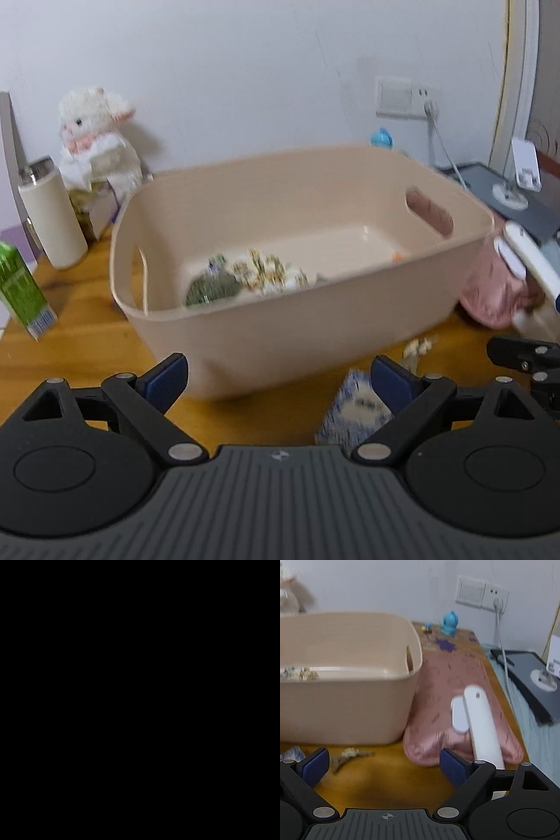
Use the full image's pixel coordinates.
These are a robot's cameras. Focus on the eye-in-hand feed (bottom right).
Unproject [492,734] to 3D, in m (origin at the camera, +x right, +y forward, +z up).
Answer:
(0.078, 0.214, -0.037)

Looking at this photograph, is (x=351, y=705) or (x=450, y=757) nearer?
(x=450, y=757)

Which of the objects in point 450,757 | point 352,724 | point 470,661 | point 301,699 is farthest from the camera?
point 470,661

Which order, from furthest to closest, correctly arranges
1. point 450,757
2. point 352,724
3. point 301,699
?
1. point 352,724
2. point 301,699
3. point 450,757

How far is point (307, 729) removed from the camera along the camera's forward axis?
0.218 meters

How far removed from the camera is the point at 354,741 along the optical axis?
24.6 cm

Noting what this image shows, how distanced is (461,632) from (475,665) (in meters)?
0.330

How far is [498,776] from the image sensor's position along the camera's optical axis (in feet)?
0.286

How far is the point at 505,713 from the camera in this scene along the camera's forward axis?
36.2cm

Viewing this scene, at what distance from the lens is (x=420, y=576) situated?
1.822 feet

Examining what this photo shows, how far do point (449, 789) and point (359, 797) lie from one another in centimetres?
10.7

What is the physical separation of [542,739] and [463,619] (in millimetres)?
438

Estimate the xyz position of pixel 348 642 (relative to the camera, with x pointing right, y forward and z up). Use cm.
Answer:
(-12.6, 35.1, 10.4)

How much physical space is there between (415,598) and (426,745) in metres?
0.519

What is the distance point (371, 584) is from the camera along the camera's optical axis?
0.565 metres

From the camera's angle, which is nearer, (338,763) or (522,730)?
(338,763)

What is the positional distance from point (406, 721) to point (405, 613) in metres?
0.487

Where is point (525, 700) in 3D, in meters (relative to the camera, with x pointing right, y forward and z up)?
(0.287, 0.517, -0.001)

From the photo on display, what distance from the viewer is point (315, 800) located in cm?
5.7

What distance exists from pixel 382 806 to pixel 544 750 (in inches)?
17.95

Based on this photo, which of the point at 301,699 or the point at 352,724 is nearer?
the point at 301,699

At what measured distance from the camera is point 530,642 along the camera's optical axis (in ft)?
2.273

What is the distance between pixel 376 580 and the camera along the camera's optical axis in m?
0.560
